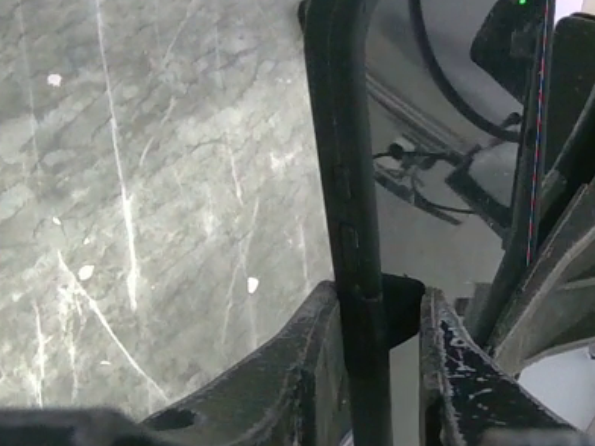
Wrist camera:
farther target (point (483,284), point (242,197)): point (242,197)
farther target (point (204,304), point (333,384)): point (204,304)
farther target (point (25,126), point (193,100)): point (193,100)
